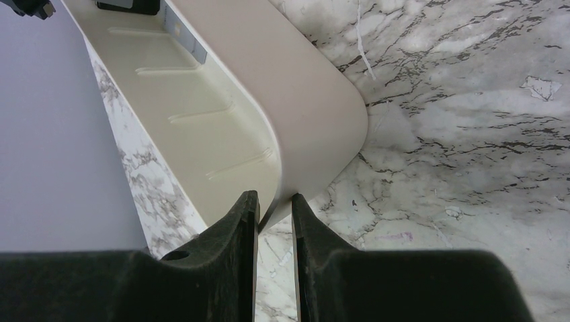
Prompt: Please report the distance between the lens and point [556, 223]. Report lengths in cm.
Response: 12.4 cm.

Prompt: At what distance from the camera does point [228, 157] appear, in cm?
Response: 21.7 cm.

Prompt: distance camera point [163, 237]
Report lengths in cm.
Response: 51.2 cm.

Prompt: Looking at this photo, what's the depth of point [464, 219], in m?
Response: 0.150 m.

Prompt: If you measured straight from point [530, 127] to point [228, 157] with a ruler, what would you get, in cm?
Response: 17.5 cm.

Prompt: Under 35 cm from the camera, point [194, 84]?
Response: Yes.

